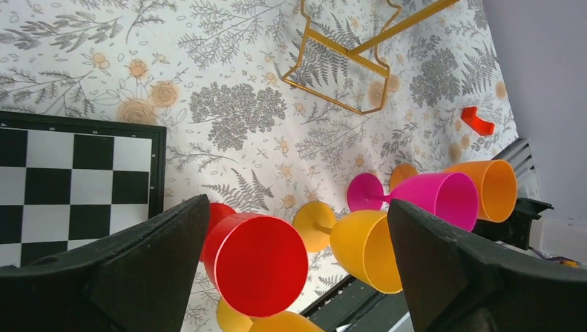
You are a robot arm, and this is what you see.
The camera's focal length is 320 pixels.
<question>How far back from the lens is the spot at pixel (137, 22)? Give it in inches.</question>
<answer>That's 14.6 in.</answer>
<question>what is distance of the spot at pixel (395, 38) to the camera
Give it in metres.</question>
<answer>Looks like 0.553 m.</answer>
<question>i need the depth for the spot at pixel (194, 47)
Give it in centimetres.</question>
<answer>About 39.9 cm.</answer>
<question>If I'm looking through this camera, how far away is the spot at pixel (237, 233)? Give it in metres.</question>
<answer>0.252 m.</answer>
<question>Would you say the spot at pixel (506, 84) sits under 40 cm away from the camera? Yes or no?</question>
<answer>no</answer>
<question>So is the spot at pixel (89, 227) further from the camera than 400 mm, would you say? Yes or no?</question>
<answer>no</answer>
